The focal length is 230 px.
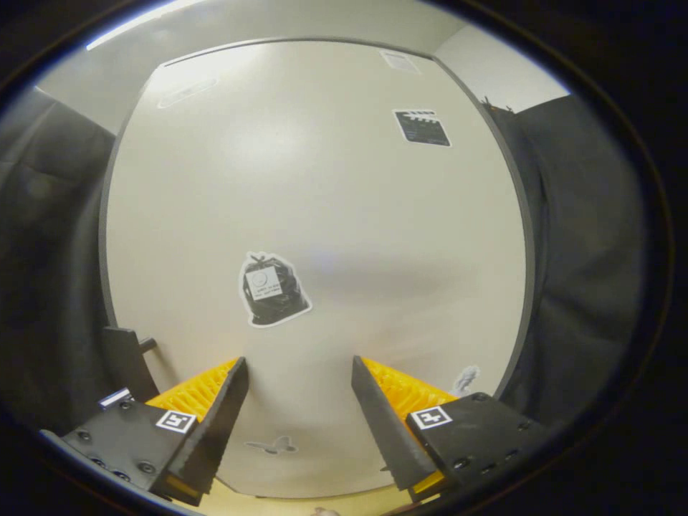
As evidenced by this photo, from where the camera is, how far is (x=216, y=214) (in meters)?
0.138

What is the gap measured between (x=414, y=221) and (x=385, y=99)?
13.8cm

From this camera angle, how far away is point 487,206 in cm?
17.7

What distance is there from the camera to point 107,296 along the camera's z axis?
0.115 meters

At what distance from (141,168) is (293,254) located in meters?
0.159

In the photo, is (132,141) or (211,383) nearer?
(211,383)

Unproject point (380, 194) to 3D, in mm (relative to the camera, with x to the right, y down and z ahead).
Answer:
(27, -51, 159)

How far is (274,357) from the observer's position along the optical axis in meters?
0.139

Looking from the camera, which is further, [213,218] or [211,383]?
[213,218]

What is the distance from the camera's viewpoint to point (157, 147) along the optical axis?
0.129 metres

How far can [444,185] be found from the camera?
170 mm

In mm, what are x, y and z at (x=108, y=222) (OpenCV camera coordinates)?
(-192, -38, 118)

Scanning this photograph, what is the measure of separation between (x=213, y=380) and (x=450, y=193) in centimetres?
22.0

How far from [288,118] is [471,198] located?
0.166 m

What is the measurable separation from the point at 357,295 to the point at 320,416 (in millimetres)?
114

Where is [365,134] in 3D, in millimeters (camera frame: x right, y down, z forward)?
(21, -111, 161)

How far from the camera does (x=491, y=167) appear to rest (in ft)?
0.602

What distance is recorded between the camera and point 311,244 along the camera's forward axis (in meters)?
0.148

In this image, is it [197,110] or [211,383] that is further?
[197,110]

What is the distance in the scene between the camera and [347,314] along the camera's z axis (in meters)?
0.149

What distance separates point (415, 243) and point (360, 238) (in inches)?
1.59
